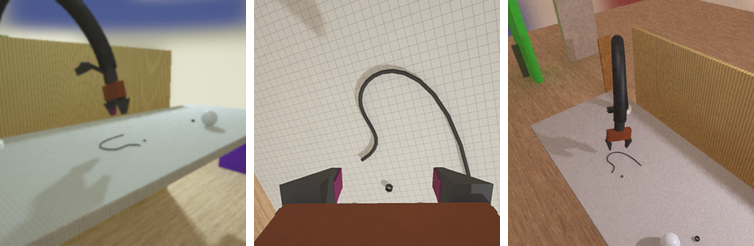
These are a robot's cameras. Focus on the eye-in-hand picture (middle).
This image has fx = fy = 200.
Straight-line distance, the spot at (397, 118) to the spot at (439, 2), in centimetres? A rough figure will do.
12

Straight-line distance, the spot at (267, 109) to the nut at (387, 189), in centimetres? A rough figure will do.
19

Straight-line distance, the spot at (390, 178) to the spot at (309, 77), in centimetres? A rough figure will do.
16

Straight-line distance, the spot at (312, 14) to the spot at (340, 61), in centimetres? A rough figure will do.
5

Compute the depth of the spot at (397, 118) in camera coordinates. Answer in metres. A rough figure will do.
0.23

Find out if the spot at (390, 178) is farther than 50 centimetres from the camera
Nope.

